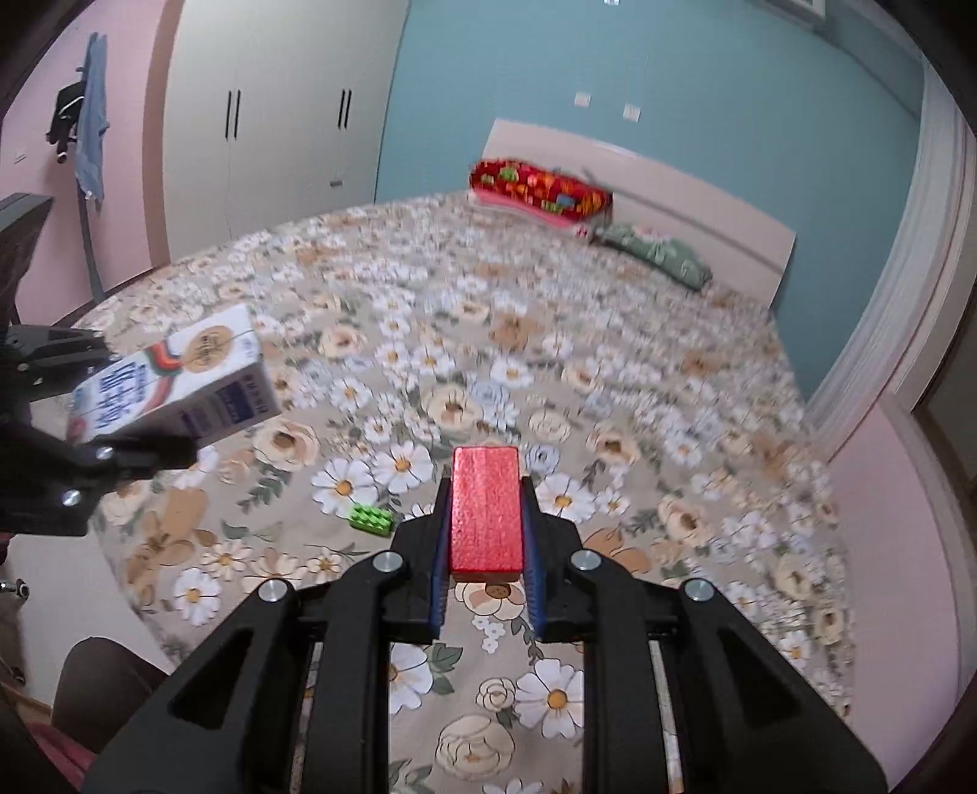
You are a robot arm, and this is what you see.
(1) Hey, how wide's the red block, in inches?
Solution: I'd put it at 0.8 inches.
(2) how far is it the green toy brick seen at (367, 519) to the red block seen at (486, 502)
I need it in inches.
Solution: 12.0 inches or so.
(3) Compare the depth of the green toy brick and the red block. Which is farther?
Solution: The green toy brick lies farther out.
